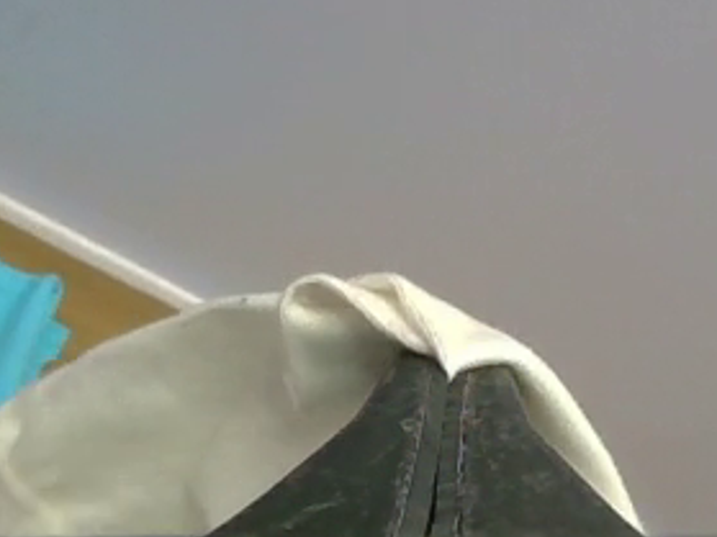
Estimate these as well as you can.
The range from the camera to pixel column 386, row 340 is 151 millimetres.
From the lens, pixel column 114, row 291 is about 696 millimetres away.
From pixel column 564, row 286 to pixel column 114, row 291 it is 309 millimetres.
